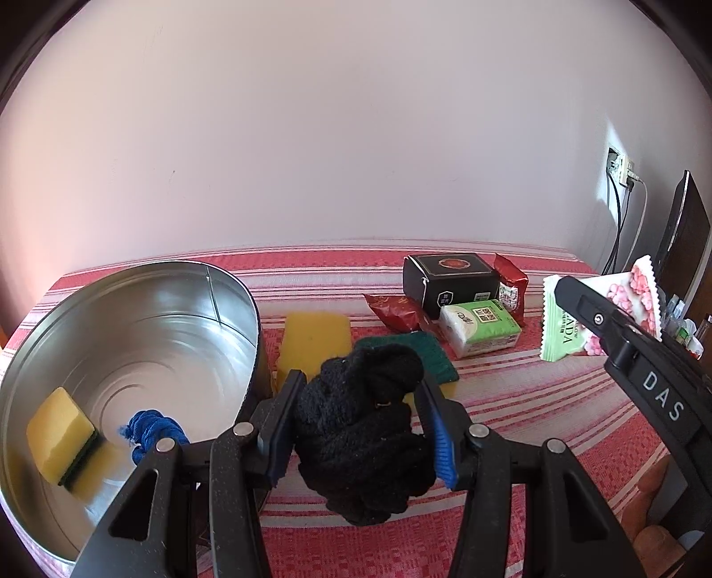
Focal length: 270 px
The actual distance between the spot at pixel 434,117 and the spot at pixel 372,249 is close to two hundred thirty-seven millimetres.
The estimated depth of the spot at pixel 434,117 from the camera is three hundred thirty-five millimetres.
Along the camera's viewing axis, the spot at pixel 403,232 is four hundred fifty millimetres out.
